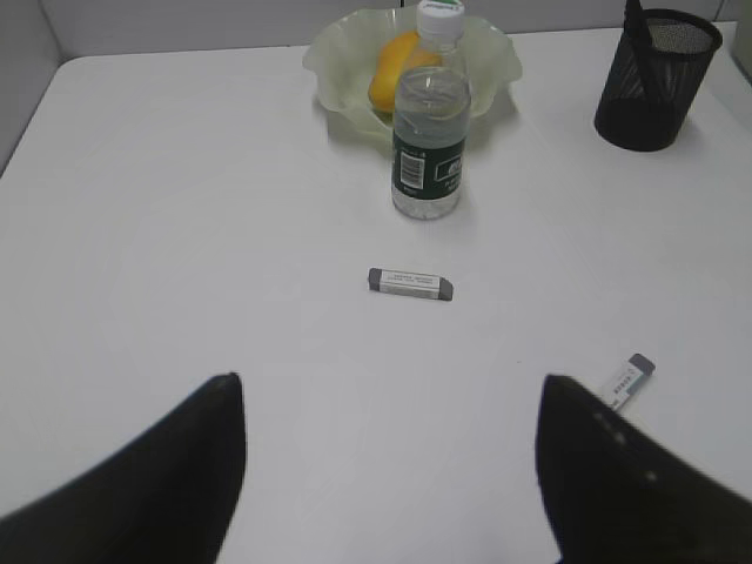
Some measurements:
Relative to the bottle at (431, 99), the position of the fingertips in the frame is lower.
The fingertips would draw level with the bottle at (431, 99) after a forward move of 33 cm.
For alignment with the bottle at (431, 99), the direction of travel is right.
